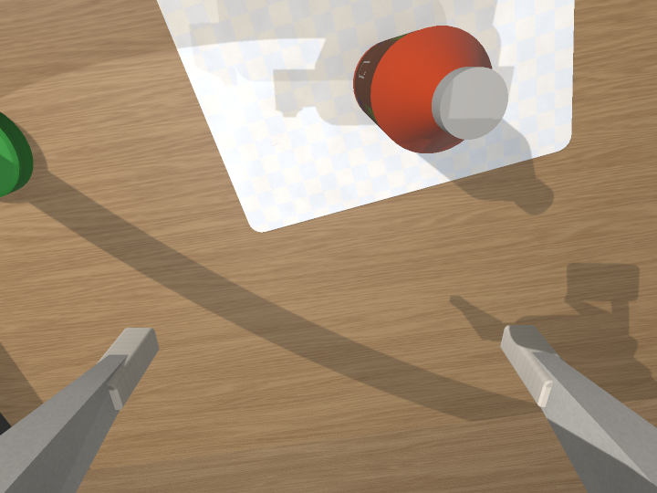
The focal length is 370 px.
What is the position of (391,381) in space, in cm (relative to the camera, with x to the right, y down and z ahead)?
(8.7, 18.8, 51.3)

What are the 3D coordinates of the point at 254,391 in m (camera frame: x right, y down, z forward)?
(-0.104, 0.202, 0.513)

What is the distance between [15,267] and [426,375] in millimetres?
522

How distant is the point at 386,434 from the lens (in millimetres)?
1502

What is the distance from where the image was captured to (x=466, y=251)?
1.393 feet

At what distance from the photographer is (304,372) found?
50.0cm

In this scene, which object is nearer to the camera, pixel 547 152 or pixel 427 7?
pixel 427 7

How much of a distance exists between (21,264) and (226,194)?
0.823ft

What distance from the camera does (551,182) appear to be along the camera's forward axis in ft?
1.281

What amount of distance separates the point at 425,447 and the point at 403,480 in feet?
0.770

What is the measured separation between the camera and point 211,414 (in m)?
0.531

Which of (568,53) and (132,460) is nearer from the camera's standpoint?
(568,53)

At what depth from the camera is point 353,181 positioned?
14.98 inches

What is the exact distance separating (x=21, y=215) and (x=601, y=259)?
0.651 m

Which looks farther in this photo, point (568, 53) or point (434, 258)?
point (434, 258)

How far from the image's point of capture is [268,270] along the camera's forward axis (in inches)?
16.82

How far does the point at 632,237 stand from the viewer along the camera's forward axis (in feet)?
1.391
